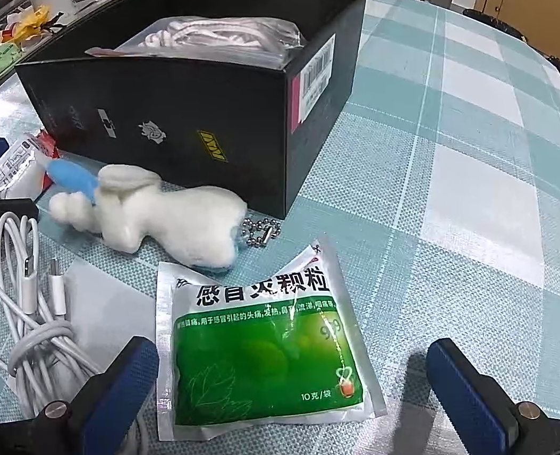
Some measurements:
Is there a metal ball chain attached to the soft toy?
Yes, there is.
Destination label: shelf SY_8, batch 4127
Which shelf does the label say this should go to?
The label says it should go to shelf SY_8.
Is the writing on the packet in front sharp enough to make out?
Yes, mostly sharp and legible.
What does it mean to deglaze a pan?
Adding liquid to loosen browned bits.
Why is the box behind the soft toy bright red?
The box behind the soft toy is actually black, not bright red.
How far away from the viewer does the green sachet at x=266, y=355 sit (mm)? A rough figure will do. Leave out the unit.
100
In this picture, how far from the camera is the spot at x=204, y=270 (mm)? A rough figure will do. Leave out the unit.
133
